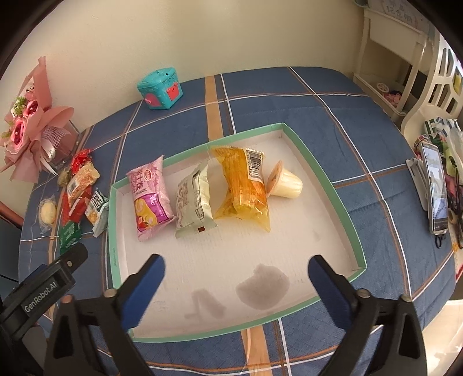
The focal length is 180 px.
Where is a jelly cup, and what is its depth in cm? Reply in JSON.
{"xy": [285, 182], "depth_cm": 19.5}
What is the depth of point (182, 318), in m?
0.173
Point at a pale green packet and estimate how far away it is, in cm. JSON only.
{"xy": [194, 205], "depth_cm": 18.8}
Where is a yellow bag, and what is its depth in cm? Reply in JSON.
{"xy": [243, 188], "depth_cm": 18.2}
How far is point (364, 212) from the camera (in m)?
0.199
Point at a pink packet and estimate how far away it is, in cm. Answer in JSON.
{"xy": [148, 197], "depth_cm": 20.3}
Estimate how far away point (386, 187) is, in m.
0.208
